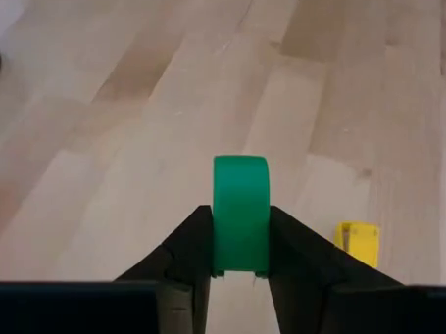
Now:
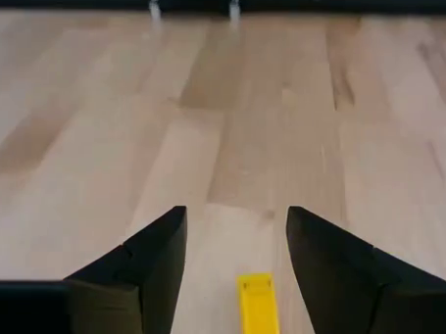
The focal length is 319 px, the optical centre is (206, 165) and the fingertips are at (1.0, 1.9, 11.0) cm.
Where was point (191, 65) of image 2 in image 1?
[293, 8]
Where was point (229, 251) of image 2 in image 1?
[329, 200]
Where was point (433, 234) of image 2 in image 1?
out of view
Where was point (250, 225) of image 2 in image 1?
[348, 180]
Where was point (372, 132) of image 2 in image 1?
out of view
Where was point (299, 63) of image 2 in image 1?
[407, 17]
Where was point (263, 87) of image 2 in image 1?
[366, 41]
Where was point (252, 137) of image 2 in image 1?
[353, 94]
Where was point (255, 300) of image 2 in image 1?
[361, 243]
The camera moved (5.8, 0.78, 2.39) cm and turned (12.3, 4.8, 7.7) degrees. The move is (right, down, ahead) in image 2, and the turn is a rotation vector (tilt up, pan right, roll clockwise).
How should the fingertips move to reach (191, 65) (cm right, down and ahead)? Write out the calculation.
In image 1: (293, 8)
Lens distortion: small
Corrected for the turn = (293, 8) rotated by (-12.3, -4.8, -7.7) degrees = (244, 80)
Shift in x = 244 - 191 = 53 px
Pixels from centre = 244 - 206 = 38 px
Depth = (focal length * move right - pixels from centre * move ahead) / shift = (319 * 5.8 - 38 * 2.39) / 53 = (1850.2 - 90.82) / 53 = 1759.38 / 53 = 33.2 cm
Right of the camera = (x - centre x) * depth / focal length = (191 - 206) * 33.2 / 319 = -1.6 cm
Down from the camera = (y - centre y) * depth / focal length = (65 - 165) * 33.2 / 319 = -10.4 cm
Offset = (right, down, depth) - fingertips = (-1.6, -10.4, 33.2) - (1.0, 1.9, 11.0) = (-2.6, -12.3, 22.2) cm
If I closed now, would that point be between the fingertips? no
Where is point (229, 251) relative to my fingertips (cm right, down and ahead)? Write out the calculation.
In image 1: (329, 200)
Lens distortion: small
Corrected for the turn = (329, 200) rotated by (-12.3, -4.8, -7.7) degrees = (312, 254)
Shift in x = 312 - 229 = 83 px
Pixels from centre = 312 - 206 = 106 px
Depth = (focal length * move right - pixels from centre * move ahead) / shift = (319 * 5.8 - 106 * 2.39) / 83 = (1850.2 - 253.34) / 83 = 1596.86 / 83 = 19.2 cm
Right of the camera = (x - centre x) * depth / focal length = (229 - 206) * 19.2 / 319 = 1.4 cm
Down from the camera = (y - centre y) * depth / focal length = (251 - 165) * 19.2 / 319 = 5.2 cm
Offset = (right, down, depth) - fingertips = (1.4, 5.2, 19.2) - (1.0, 1.9, 11.0) = (0.4, 3.3, 8.2) cm
If I closed now, would that point be between the fingertips? no
